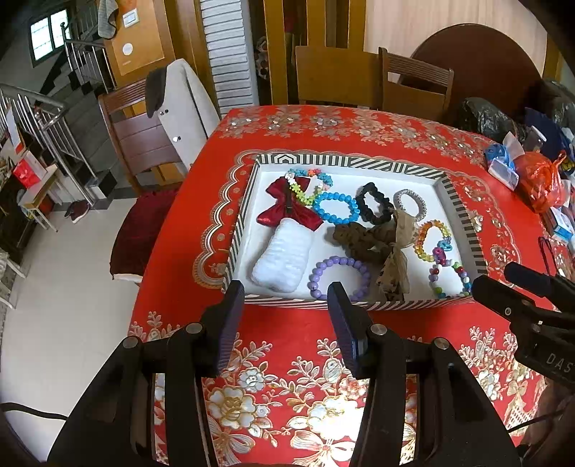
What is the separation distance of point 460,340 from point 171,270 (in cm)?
38.2

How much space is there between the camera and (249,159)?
15.17 inches

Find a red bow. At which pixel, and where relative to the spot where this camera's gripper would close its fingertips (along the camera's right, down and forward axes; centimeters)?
[288, 208], offset (0.4, -6.9, 15.5)

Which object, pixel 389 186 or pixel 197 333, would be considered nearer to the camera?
pixel 197 333

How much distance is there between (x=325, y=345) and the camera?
0.674 feet

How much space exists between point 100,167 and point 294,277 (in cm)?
229.3

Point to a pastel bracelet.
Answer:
[307, 183]

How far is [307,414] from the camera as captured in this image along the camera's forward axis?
163 millimetres

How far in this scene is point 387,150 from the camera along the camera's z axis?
39.7 cm

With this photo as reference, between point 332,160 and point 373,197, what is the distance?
8.5 cm

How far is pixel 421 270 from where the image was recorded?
0.243 meters

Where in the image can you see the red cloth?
[288,341]

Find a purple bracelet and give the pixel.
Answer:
(340,277)

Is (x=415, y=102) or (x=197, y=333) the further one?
(x=415, y=102)

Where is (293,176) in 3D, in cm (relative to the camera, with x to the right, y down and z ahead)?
(1.2, -8.4, 31.4)

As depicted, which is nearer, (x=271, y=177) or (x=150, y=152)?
(x=271, y=177)

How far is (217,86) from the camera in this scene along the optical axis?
85.8 centimetres

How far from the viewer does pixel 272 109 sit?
52.0 cm

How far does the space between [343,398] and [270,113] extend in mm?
583

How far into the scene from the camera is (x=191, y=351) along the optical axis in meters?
0.065

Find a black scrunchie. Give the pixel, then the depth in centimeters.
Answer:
[374,205], 30.5 centimeters

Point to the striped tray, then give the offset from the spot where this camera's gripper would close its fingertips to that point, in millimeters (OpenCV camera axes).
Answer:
(345, 160), offset (94, -151, 191)

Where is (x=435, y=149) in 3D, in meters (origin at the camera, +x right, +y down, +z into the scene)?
(0.358, -0.202, 0.409)
